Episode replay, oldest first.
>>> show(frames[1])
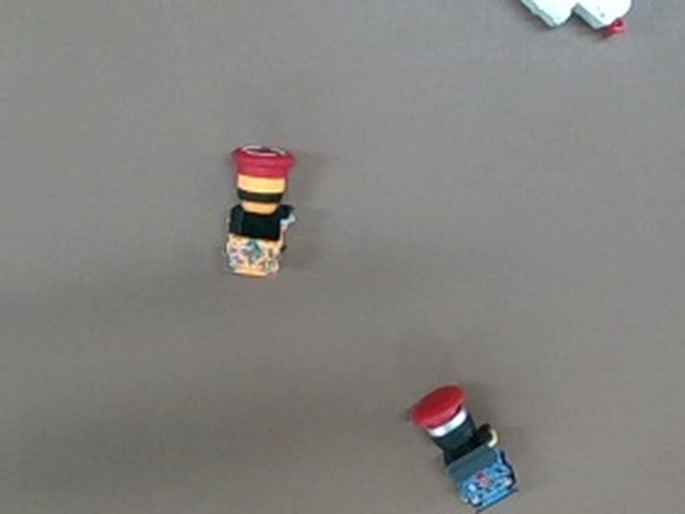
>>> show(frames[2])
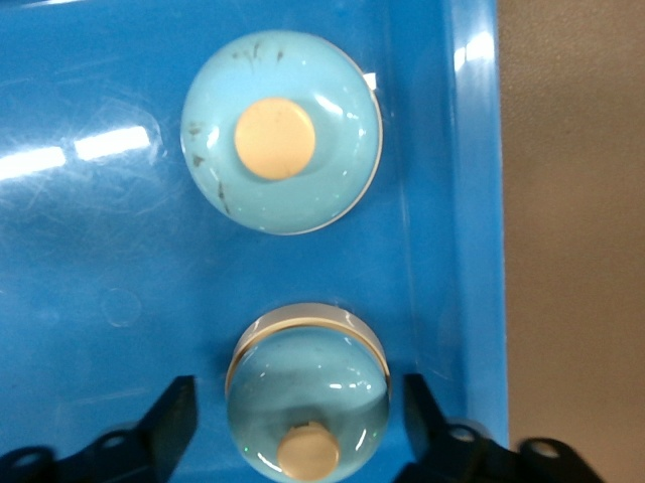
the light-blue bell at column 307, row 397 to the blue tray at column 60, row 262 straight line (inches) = 4.2
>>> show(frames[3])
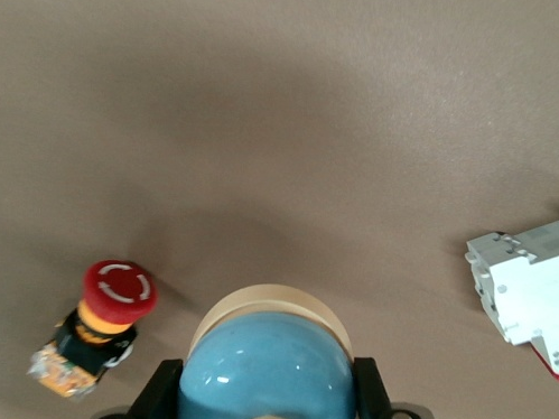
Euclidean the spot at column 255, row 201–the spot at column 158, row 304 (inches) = 3.3
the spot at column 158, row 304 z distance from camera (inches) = 9.8
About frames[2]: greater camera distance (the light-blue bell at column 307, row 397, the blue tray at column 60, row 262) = blue tray
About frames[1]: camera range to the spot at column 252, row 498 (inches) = 25.4
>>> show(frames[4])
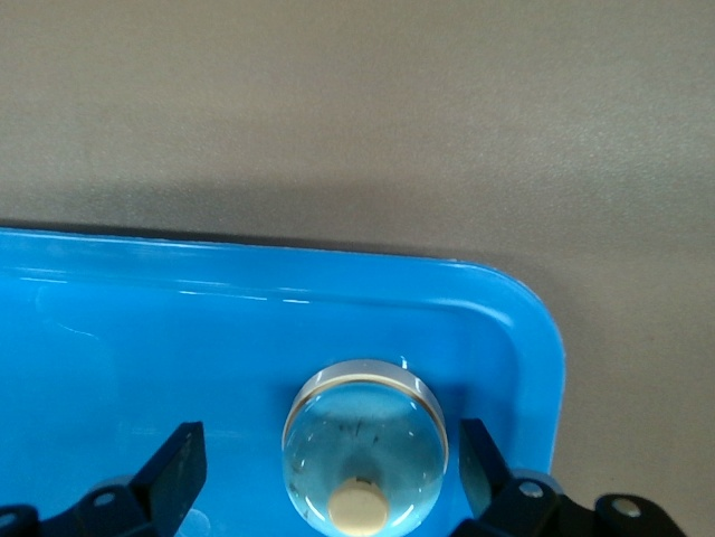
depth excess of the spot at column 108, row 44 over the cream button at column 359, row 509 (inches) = 1.0
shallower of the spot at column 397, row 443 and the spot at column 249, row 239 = spot at column 397, row 443
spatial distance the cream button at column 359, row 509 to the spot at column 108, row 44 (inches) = 7.3
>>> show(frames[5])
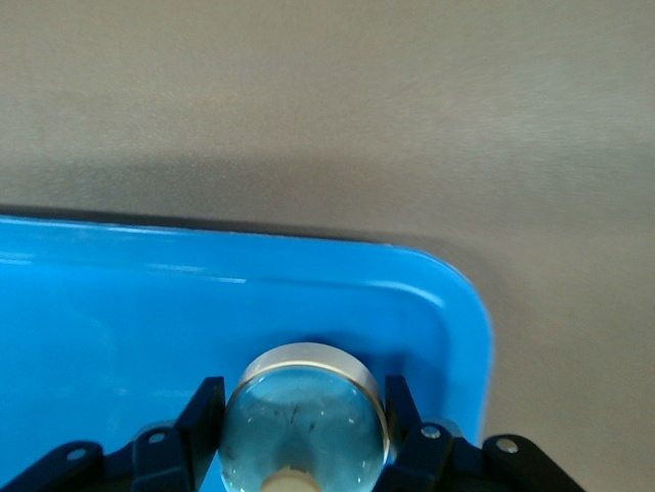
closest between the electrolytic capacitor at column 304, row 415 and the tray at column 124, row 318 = electrolytic capacitor
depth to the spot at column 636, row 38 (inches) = 5.5
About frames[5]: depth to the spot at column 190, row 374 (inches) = 6.8
